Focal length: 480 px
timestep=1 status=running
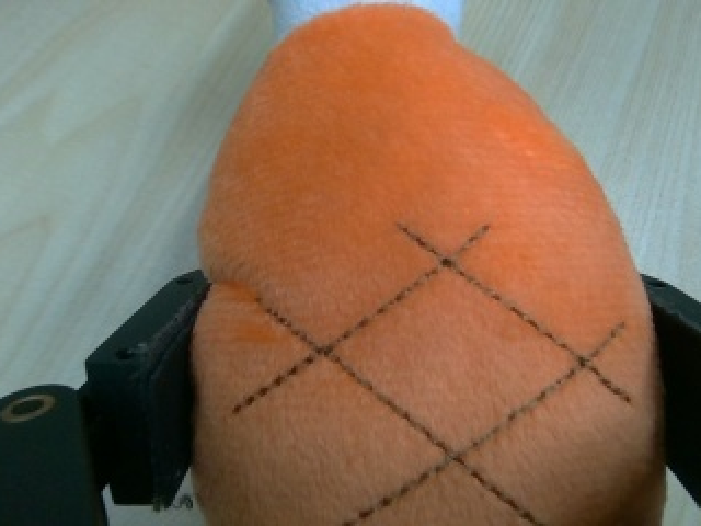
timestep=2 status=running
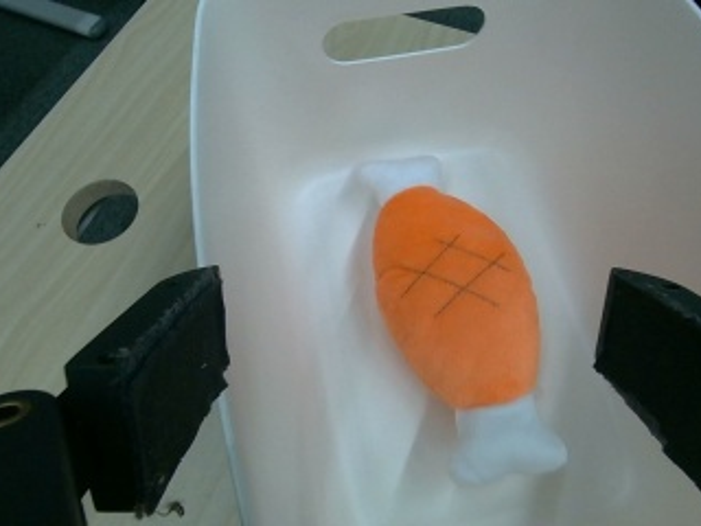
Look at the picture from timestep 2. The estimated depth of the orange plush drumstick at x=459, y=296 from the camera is 23.2 centimetres.
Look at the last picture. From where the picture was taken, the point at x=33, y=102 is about 123.6 centimetres away.
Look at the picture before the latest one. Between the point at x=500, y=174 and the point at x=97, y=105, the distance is 12.3 centimetres.
